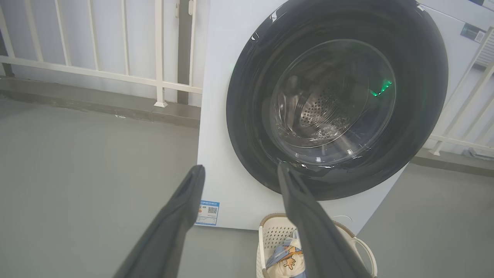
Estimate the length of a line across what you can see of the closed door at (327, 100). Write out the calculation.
Physical size ≈ 47.3 cm
Opposite edges: (227, 100), (443, 100)
Size in pixels = 443 − 227 = 216 px
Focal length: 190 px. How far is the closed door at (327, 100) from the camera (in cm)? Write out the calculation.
Distance = focal length × physical size ÷ size in pixels = 190 × 47.3 ÷ 216 = 41.6 cm
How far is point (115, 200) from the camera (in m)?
0.664
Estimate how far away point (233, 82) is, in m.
0.381
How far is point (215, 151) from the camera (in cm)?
48.2
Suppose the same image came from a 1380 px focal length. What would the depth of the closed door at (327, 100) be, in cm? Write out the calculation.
Distance = focal length × physical size ÷ size in pixels = 1380 × 47.3 ÷ 216 = 302.2 cm
